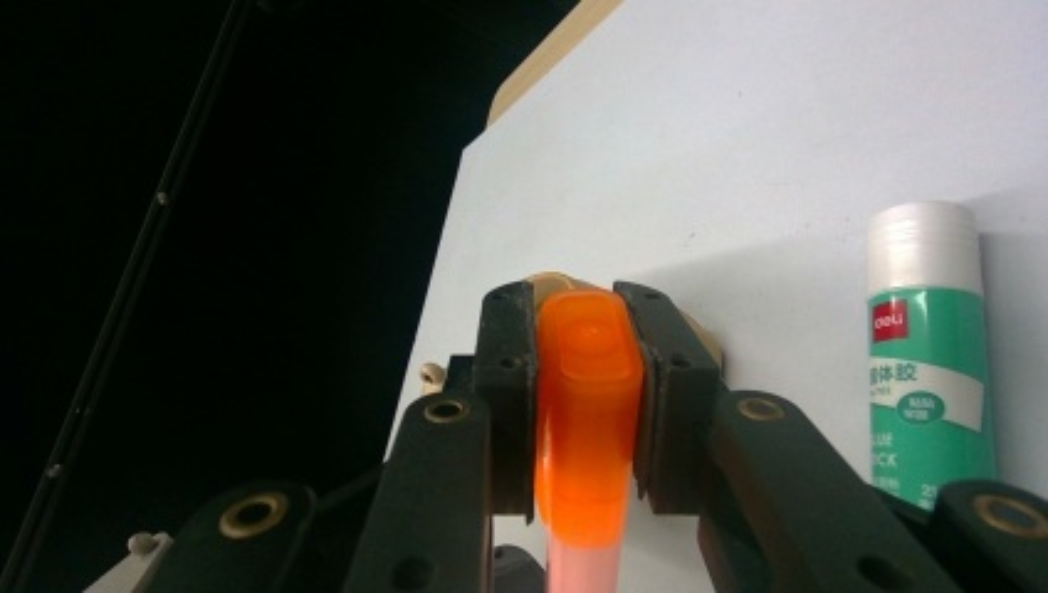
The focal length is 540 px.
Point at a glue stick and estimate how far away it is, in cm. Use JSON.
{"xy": [930, 374], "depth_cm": 13.0}
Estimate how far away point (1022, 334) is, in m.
0.136
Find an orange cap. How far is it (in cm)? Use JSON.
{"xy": [591, 366], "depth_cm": 8.4}
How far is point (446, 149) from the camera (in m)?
0.927
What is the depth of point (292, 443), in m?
0.787
